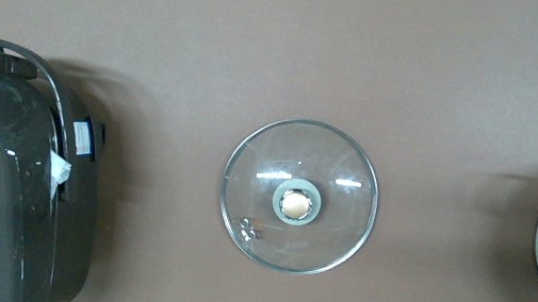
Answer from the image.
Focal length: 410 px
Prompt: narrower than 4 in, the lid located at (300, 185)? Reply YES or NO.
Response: NO

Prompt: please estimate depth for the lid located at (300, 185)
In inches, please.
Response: 23.2 in

